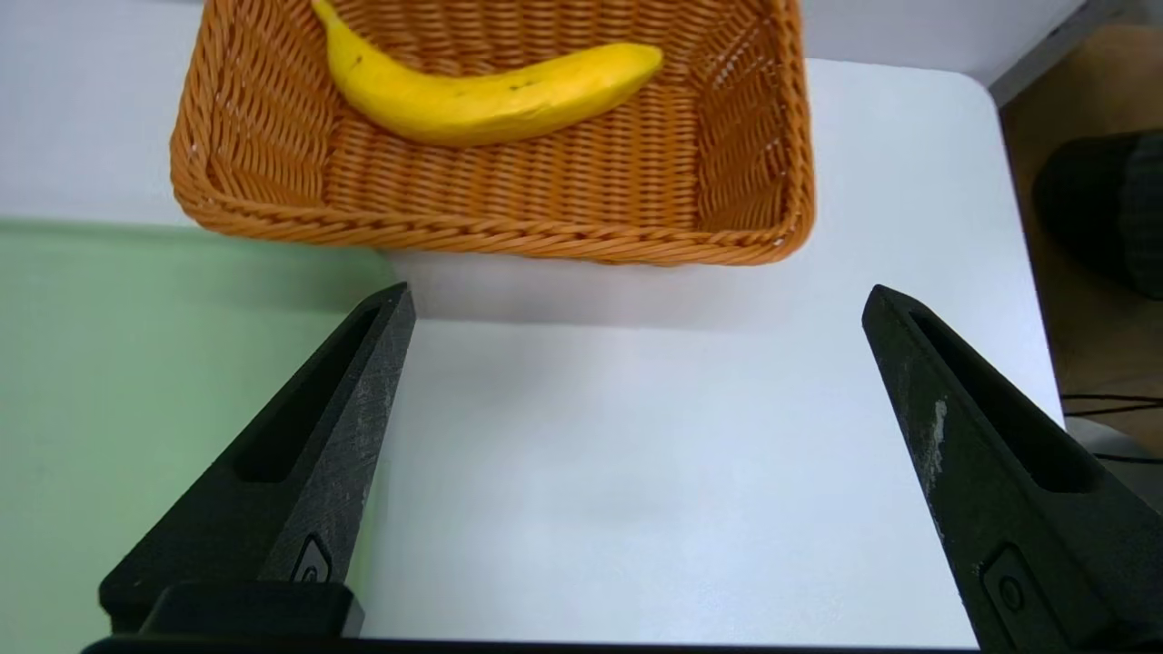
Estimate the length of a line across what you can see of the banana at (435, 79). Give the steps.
Physical size ~ 16.7 cm
Edges: (329, 65), (617, 105)
Size in pixels = sqrt((617 - 329)**2 + (105 - 65)**2) = 291 px
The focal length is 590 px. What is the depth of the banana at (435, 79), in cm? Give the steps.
Depth = focal length * physical size / size in pixels = 590 * 16.7 / 291 = 33.9 cm
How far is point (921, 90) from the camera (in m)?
0.43
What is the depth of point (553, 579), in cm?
30.6
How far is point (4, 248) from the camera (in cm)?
32.7
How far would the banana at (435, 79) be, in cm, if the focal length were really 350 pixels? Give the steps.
Depth = focal length * physical size / size in pixels = 350 * 16.7 / 291 = 20.1 cm
